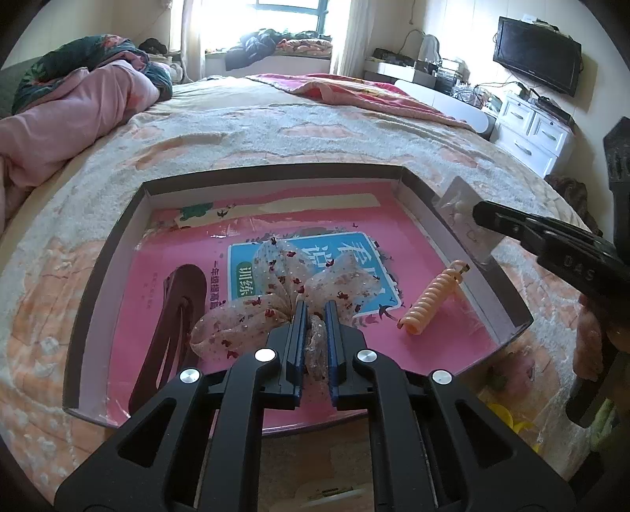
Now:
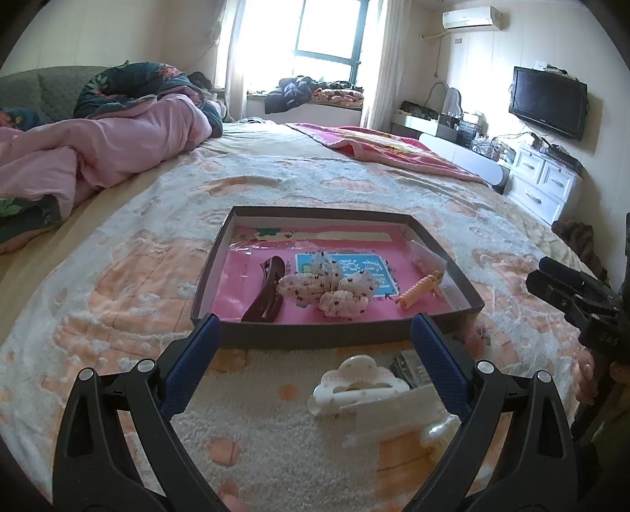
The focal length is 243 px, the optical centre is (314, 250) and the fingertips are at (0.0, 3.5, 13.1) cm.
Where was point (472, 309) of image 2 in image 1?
[519, 332]
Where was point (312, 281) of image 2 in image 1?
[252, 309]
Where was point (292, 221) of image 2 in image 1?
[231, 190]
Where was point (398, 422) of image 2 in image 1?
out of view
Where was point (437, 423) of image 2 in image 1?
out of view
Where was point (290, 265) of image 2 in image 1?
[218, 269]
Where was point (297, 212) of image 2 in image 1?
[240, 174]
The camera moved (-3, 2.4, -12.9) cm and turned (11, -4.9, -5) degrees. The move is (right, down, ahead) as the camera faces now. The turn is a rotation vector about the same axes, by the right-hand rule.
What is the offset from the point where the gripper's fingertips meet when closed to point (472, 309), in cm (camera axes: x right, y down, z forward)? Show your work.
In image 1: (519, 332)
Lens distortion: too large to triangulate
Depth by eye ≈ 21.6 cm
Right of the camera ≈ 17.1 cm
Down from the camera ≈ 6.3 cm
Offset = (right, down, depth) − fingertips = (17.1, 6.3, 21.6) − (0.0, 3.5, 13.1) = (17.1, 2.8, 8.5) cm
Between the fingers? no
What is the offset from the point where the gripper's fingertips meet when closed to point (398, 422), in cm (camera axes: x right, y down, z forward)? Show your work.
In image 1: out of view, so can't triangulate
Depth by eye ≈ 13.8 cm
Right of the camera ≈ 6.2 cm
Down from the camera ≈ 12.6 cm
Offset = (right, down, depth) − fingertips = (6.2, 12.6, 13.8) − (0.0, 3.5, 13.1) = (6.2, 9.1, 0.7) cm
Between the fingers? no
